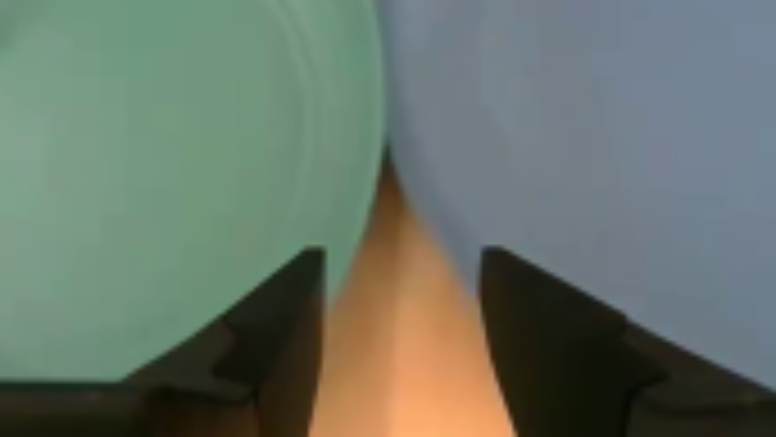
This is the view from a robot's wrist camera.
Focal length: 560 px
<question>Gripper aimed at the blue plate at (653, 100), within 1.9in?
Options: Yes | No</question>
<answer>No</answer>
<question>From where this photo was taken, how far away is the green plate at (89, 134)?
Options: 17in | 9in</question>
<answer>9in</answer>
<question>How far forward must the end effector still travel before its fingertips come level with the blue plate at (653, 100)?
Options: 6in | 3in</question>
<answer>3in</answer>
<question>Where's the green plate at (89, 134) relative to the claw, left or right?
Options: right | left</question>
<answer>left</answer>
